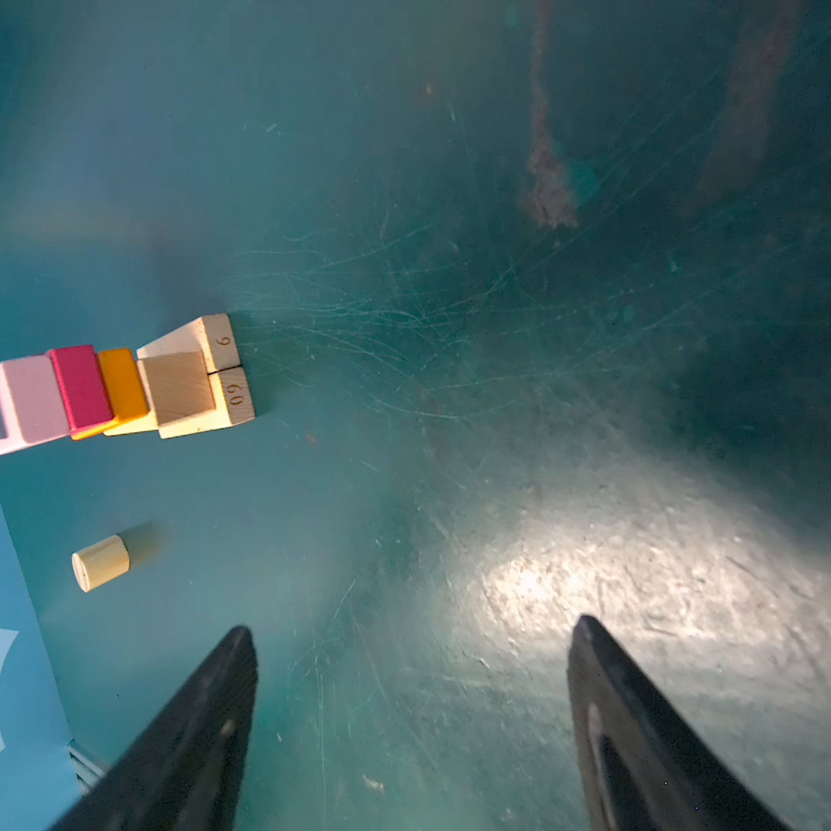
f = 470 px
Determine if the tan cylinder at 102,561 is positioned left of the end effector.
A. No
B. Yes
B
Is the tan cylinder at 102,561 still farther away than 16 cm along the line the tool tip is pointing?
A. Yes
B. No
A
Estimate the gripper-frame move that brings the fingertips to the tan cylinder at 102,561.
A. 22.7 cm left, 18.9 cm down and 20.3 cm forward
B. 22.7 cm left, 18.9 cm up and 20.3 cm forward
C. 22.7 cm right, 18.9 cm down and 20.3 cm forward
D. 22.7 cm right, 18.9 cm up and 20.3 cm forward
A
